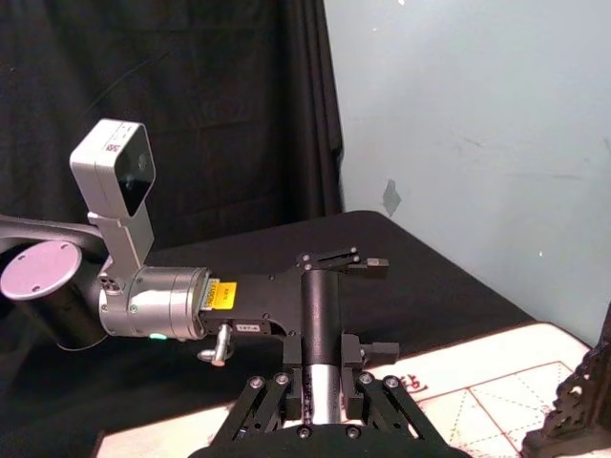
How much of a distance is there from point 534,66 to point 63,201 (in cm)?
83.3

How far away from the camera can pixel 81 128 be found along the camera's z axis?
74.1 centimetres

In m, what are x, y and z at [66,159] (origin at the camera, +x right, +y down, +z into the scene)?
(-0.474, -0.139, 0.747)

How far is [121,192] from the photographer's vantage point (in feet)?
0.648

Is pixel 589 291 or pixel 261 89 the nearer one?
pixel 589 291

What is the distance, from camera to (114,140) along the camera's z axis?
0.633ft

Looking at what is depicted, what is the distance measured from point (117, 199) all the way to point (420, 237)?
53.7 cm

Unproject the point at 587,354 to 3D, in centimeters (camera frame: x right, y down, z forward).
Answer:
(19.2, 8.5, 25.1)

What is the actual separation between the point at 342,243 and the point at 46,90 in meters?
0.622

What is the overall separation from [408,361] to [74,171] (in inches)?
13.52

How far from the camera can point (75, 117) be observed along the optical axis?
732 millimetres

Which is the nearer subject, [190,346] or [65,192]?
[190,346]

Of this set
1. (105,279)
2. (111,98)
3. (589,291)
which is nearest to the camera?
(105,279)

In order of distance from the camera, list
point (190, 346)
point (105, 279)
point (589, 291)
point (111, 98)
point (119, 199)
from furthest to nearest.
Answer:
point (111, 98)
point (190, 346)
point (589, 291)
point (105, 279)
point (119, 199)

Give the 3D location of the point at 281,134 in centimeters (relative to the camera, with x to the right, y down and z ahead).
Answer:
(-5.3, -23.1, 91.1)

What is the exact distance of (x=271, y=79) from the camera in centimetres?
86.2

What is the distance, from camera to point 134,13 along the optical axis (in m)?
0.717

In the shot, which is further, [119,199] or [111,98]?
[111,98]

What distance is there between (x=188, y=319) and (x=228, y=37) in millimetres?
710

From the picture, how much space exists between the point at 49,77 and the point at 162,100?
0.201m

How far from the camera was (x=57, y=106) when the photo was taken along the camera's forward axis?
71.4 centimetres

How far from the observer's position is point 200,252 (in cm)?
69.6

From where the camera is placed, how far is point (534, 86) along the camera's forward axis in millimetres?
380
